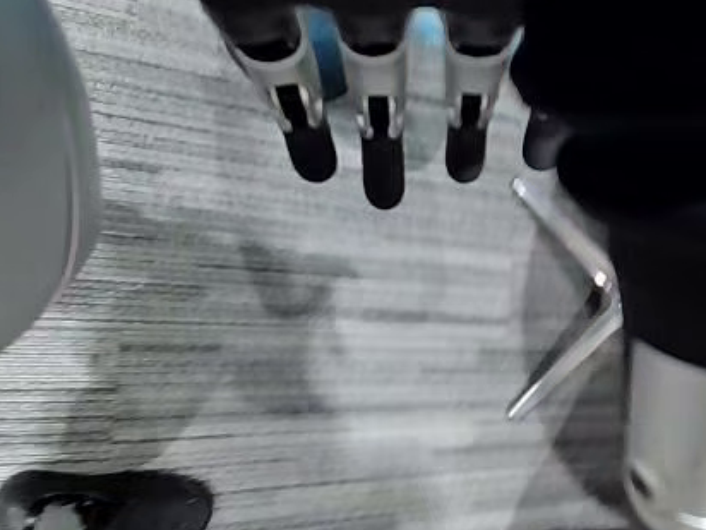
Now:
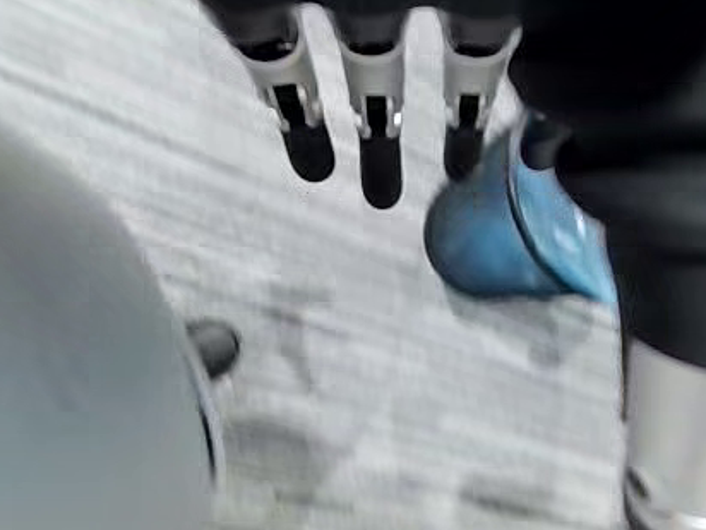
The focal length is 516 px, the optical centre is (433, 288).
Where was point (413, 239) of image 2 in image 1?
[204, 39]
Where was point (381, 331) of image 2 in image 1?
[191, 153]
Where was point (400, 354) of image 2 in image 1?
[222, 175]
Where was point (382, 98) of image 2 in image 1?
on the gripper
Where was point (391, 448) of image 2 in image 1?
[239, 276]
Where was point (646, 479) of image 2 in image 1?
on the gripper
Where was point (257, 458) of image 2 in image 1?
[78, 310]
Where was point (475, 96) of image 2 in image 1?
on the gripper
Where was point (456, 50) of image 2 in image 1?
on the gripper
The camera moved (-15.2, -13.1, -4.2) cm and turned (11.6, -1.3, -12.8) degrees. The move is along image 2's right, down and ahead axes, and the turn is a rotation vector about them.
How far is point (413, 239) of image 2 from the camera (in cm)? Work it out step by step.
Match in image 1: (204, 39)
Lens distortion: small
With the camera's turn undone = (204, 39) rotated by (-11.6, 1.3, 12.8) degrees = (280, 120)
Shift in x = 280 - 413 = -133 px
Pixels from centre = 280 - 433 = -153 px
Depth = (focal length × move right - pixels from centre × move ahead) / shift = (516 × (-15.2) - (-153) × (-4.2)) / (-133) = (-7843.2 - 642.6) / (-133) = -8485.8 / (-133) = 63.8 cm
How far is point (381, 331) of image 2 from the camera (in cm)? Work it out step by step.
Match in image 1: (191, 153)
Lens distortion: small
With the camera's turn undone = (191, 153) rotated by (-11.6, 1.3, 12.8) degrees = (237, 214)
Shift in x = 237 - 381 = -144 px
Pixels from centre = 237 - 433 = -196 px
Depth = (focal length × move right - pixels from centre × move ahead) / shift = (516 × (-15.2) - (-196) × (-4.2)) / (-144) = (-7843.2 - 823.2) / (-144) = -8666.4 / (-144) = 60.2 cm
